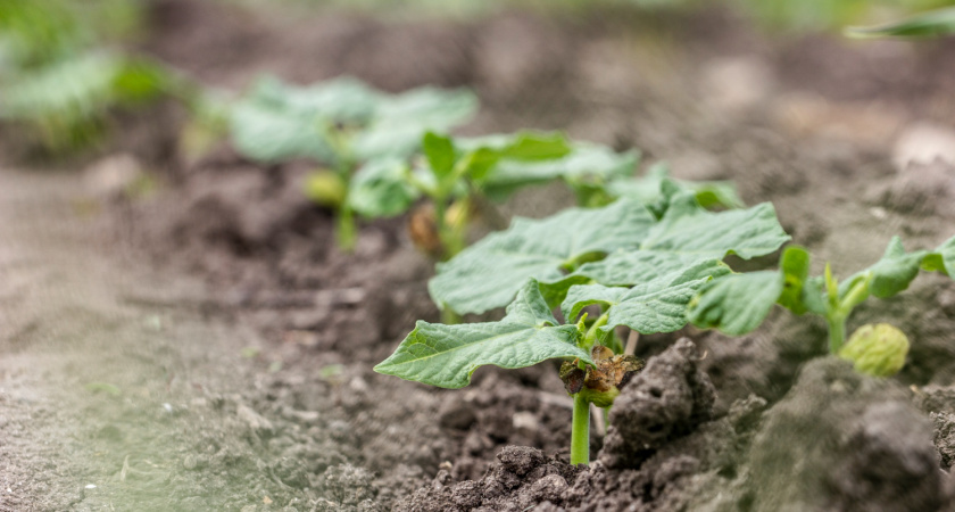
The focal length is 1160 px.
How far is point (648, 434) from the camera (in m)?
0.309
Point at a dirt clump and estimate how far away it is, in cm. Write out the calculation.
Position in the image: (658, 406)
Endpoints: (607, 465), (698, 355)
Apparent size = sqrt((698 - 607)**2 + (465 - 355)**2) = 143 px
Actual size ~ 3.8 cm
Depth = focal length * actual size / apparent size = 1160 * 3.8 / 143 = 30.8 cm
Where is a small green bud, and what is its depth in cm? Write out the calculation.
Position in the image: (877, 349)
Endpoints: (839, 351), (907, 349)
Apparent size = sqrt((907 - 839)**2 + (351 - 349)**2) = 68 px
Actual size ~ 1.9 cm
Depth = focal length * actual size / apparent size = 1160 * 1.9 / 68 = 32.4 cm
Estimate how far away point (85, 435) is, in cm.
36.1
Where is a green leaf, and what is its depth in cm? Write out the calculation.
Position in the image: (690, 244)
Endpoints: (565, 278), (777, 221)
Apparent size = sqrt((777 - 565)**2 + (278 - 221)**2) = 220 px
Actual size ~ 6.6 cm
Depth = focal length * actual size / apparent size = 1160 * 6.6 / 220 = 34.8 cm
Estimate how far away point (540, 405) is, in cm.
40.1
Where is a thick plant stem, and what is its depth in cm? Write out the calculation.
Position in the image: (580, 431)
Endpoints: (580, 394), (580, 463)
Apparent size = 463 - 394 = 69 px
Actual size ~ 2.0 cm
Depth = focal length * actual size / apparent size = 1160 * 2.0 / 69 = 33.6 cm
